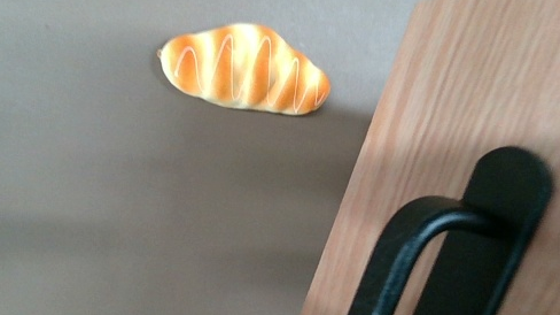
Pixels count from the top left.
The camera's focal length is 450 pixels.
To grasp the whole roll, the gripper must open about 2.4 in.
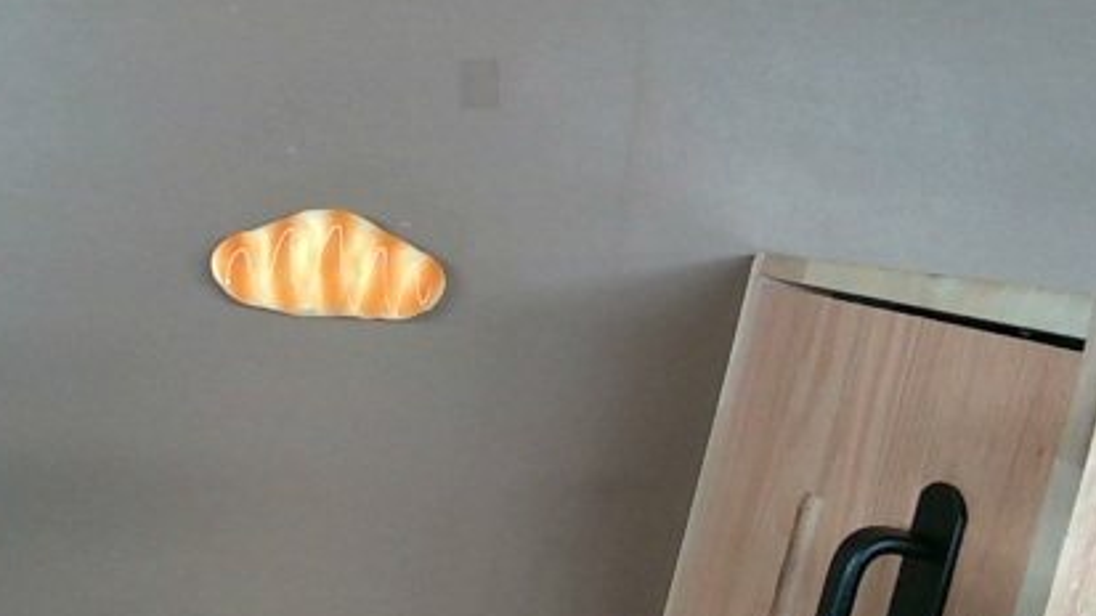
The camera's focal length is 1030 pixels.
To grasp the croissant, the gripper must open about 2.4 in.
